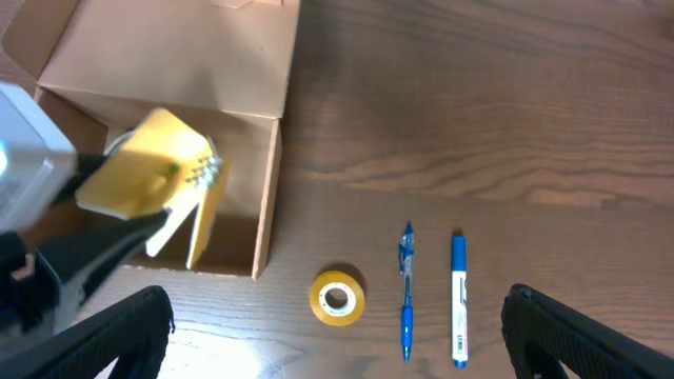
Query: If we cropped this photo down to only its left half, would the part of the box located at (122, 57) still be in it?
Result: yes
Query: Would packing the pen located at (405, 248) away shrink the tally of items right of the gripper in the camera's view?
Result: yes
